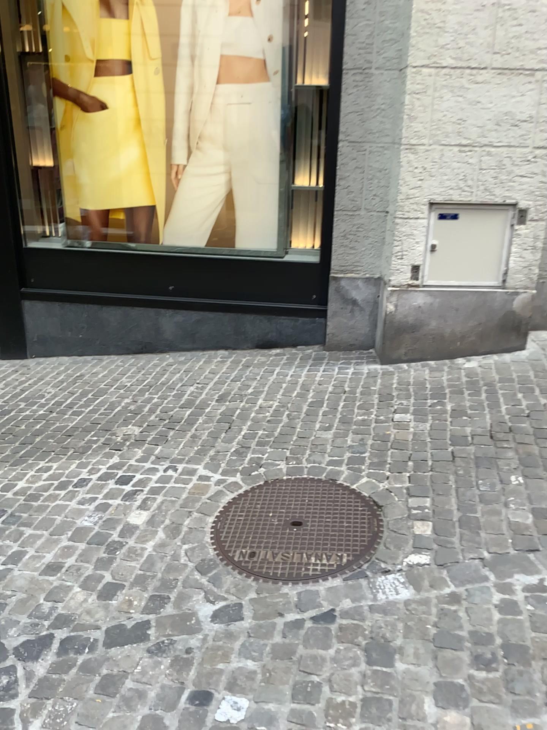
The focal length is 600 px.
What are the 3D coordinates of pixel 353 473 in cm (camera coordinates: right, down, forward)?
(39, 56, 292)

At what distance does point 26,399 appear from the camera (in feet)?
13.6

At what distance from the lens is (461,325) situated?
13.3ft

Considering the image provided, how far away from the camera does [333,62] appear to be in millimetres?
3979

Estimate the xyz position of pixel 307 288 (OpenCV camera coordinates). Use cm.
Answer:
(26, -52, 452)

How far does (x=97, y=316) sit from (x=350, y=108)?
2462 millimetres

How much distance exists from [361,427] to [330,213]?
1.72 metres

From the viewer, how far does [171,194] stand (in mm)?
4531

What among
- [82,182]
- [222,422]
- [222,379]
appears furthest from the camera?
[82,182]

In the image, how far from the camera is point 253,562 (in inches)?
92.9

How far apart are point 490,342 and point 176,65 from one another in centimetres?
289

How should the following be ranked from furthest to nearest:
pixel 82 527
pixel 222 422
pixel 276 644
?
pixel 222 422, pixel 82 527, pixel 276 644

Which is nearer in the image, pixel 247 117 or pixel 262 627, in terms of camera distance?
pixel 262 627

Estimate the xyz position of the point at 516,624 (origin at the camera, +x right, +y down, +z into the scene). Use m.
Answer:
(0.79, 0.87, 1.96)

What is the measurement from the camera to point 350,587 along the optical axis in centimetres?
219

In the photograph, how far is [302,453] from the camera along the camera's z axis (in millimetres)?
3143

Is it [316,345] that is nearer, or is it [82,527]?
[82,527]

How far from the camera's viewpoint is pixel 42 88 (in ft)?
14.3

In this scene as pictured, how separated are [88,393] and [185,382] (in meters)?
0.66

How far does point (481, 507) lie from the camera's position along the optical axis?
2561 mm

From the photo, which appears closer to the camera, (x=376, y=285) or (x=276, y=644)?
(x=276, y=644)

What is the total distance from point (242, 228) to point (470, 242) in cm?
166

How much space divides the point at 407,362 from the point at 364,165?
137cm
